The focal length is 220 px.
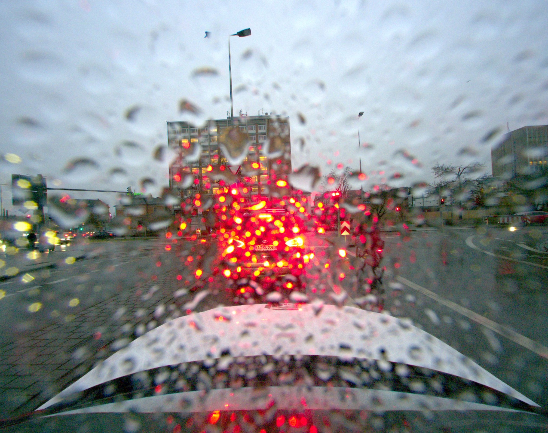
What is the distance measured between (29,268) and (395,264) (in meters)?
13.6

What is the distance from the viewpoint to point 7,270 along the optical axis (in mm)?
9534

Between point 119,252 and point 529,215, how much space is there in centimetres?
6882

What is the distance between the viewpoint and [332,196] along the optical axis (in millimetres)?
12501

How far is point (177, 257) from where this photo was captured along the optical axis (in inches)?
1103

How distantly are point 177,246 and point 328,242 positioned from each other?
2194 centimetres

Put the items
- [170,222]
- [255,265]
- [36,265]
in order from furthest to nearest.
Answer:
[170,222]
[36,265]
[255,265]

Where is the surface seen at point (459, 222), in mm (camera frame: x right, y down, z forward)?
(28791, 1000, 33931)

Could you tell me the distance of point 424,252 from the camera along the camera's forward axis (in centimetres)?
905

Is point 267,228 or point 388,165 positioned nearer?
point 267,228

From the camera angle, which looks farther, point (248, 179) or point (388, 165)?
point (248, 179)

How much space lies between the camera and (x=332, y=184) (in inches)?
491

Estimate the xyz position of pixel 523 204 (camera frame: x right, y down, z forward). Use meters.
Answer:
(60.77, -2.78, 52.97)

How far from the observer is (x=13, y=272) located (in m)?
8.54

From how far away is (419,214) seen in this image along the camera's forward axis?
2089 inches

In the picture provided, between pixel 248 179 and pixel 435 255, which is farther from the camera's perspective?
pixel 248 179

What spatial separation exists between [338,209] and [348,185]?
11.6ft

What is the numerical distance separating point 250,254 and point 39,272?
31.7 feet

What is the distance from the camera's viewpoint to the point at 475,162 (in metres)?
42.2

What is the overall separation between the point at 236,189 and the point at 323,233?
5.54 m

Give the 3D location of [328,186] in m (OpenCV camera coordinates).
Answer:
(3.83, -2.04, 15.54)

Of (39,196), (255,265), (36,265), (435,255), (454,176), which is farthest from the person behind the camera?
(454,176)

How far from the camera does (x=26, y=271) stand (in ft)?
28.6
